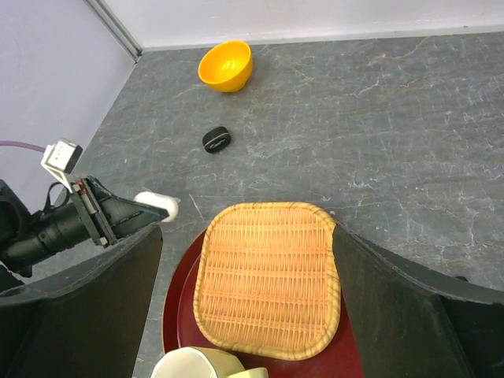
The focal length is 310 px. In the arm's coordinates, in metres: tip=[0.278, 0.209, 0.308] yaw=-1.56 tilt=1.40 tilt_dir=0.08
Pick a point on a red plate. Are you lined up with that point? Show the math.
Red plate: pixel (339, 360)
Where the gripper would land if it went straight down: (329, 309)
Error right in the picture: about 0.000 m
Error up in the picture: about -0.053 m
Picture right, in the arm's axes = (cos(yaw), sin(yaw)) = (cos(-1.56), sin(-1.56)) = (0.011, -1.000)
Picture up, in the arm's axes = (-sin(yaw), cos(yaw)) = (1.000, 0.011)
Move = error right * picture right + error up * picture up = 0.000 * (0.011, -1.000) + (-0.053) * (1.000, 0.011) = (-0.053, -0.001) m
Goal = tip + move = (0.278, 0.209) + (-0.053, -0.001) = (0.225, 0.208) m
Length of the move = sqrt((-0.053)^2 + (-0.001)^2) = 0.053 m
Lined up (within 0.02 m)? 0.053 >= 0.02, so no
